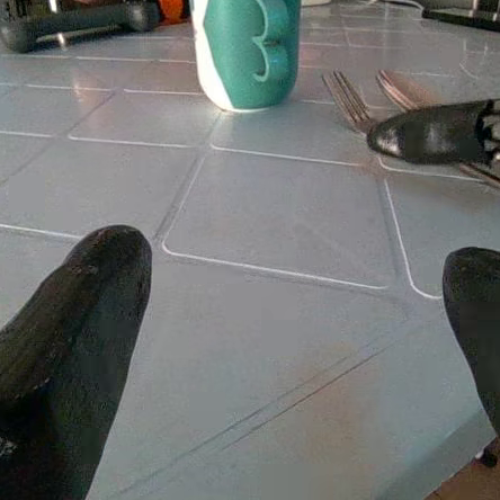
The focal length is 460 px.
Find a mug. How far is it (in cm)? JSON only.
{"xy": [244, 7], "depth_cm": 28.9}
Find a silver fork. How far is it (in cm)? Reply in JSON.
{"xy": [347, 99], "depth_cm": 34.6}
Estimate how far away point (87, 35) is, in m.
0.58
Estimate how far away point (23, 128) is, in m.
0.33
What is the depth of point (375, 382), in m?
0.14
